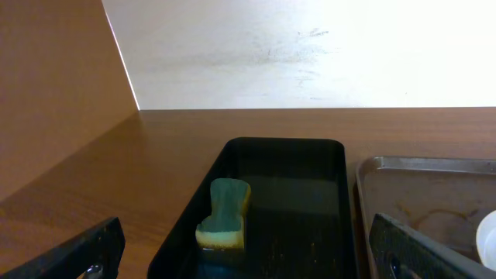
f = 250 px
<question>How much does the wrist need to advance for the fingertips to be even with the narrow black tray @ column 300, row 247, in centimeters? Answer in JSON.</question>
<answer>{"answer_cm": 13.0}</answer>
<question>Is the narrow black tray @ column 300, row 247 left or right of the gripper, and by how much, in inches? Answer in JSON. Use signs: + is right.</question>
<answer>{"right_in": 2.3}</answer>
